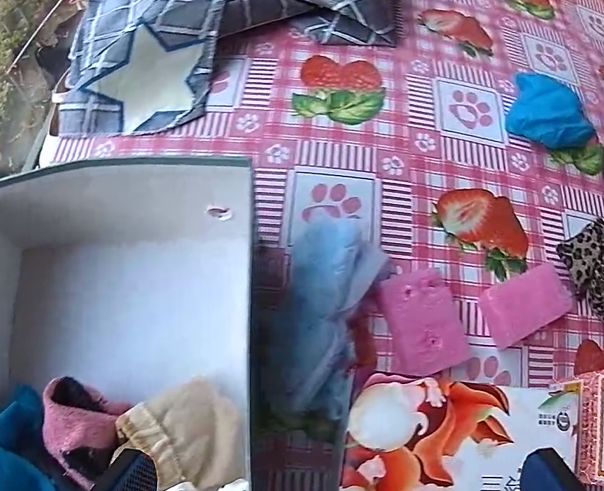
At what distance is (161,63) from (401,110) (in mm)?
217

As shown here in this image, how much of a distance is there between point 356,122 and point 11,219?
283mm

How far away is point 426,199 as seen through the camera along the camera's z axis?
13.29 inches

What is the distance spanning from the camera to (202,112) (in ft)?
1.177

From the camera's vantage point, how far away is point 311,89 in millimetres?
374

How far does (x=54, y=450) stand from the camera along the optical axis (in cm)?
20.8

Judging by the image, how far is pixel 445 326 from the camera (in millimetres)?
278

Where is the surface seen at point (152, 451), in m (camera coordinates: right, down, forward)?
(-0.087, 0.112, 0.216)

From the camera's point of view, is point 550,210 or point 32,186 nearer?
point 32,186

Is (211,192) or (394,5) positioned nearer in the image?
(211,192)

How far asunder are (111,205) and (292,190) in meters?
0.136

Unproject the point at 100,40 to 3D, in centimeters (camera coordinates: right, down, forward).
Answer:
(-19.4, -20.6, 35.6)

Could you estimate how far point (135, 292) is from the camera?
0.296 metres

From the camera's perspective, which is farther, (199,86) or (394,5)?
(394,5)

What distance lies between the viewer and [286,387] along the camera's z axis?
232 millimetres

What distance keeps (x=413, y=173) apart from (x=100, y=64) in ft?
0.955

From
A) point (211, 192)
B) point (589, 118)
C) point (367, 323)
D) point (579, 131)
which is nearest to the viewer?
point (211, 192)

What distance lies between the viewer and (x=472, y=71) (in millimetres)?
400

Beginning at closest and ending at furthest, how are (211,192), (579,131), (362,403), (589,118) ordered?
(362,403) < (211,192) < (579,131) < (589,118)

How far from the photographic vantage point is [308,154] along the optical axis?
13.75 inches

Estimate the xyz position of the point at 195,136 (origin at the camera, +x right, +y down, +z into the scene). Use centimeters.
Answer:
(-9.0, -9.4, 35.3)

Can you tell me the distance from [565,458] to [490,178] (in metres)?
0.238

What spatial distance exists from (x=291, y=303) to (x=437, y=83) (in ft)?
0.878
